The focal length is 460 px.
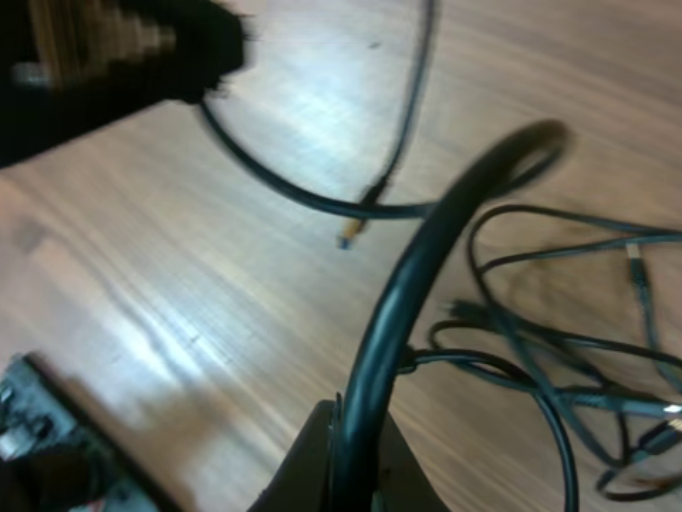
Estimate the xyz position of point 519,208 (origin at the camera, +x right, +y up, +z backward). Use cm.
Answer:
(13.9, 3.7, -35.4)

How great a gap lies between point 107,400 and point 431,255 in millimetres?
499

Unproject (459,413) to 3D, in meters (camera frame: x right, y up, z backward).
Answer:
(0.093, -0.122, -0.356)

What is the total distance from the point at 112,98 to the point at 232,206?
327 millimetres

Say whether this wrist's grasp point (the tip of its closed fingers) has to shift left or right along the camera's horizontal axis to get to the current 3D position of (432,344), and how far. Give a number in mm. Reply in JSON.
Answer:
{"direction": "right", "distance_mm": 71}

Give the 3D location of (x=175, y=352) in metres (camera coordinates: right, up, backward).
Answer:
(-0.160, -0.093, -0.450)

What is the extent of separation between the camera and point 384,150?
1.298 feet

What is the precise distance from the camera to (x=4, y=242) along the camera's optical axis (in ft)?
1.783

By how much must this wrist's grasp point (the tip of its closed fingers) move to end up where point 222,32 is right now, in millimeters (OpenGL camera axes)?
(-37, 100, -41)

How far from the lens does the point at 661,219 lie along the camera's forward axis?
32.1cm

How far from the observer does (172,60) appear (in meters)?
0.128

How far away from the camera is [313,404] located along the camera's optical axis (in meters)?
0.398

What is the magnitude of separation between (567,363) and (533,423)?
5.1cm

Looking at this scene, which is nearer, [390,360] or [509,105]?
[390,360]

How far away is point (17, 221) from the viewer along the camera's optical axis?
0.539 m

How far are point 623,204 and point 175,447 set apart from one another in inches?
17.32

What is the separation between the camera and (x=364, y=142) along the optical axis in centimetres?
40.2

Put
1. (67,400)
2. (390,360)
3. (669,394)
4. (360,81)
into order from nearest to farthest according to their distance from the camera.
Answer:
(390,360)
(669,394)
(360,81)
(67,400)

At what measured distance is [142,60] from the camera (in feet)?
0.399

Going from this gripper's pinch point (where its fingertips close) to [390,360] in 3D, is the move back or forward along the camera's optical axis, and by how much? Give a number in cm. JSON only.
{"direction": "back", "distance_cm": 2.8}

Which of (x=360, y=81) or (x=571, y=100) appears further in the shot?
(x=360, y=81)

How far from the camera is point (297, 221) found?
41.7cm

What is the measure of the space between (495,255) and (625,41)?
0.188m

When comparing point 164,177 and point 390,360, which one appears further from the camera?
point 164,177

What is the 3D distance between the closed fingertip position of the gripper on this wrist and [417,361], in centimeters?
28.3

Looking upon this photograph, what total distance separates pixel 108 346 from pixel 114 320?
27mm

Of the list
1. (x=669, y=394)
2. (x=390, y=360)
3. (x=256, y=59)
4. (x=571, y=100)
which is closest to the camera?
(x=390, y=360)
